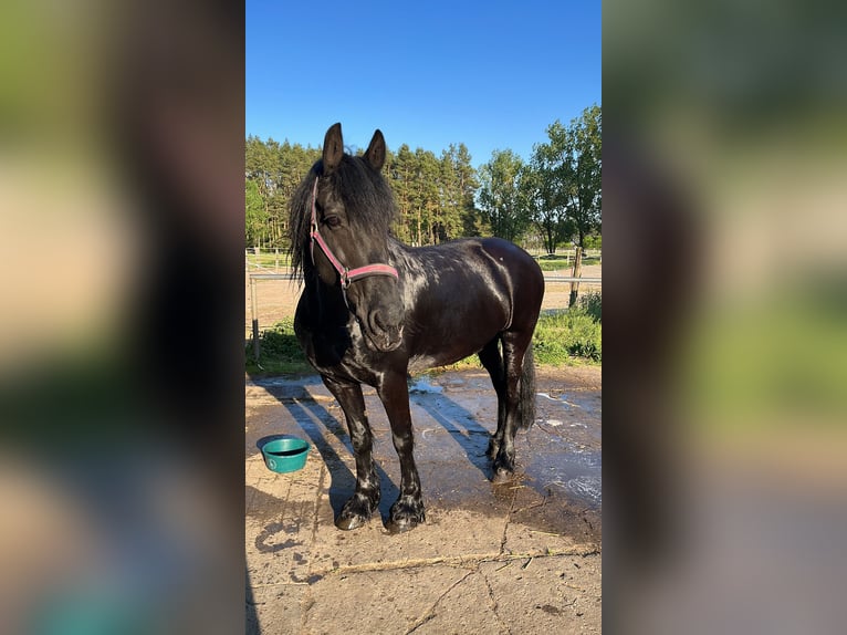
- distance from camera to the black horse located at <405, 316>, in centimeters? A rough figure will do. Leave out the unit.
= 270
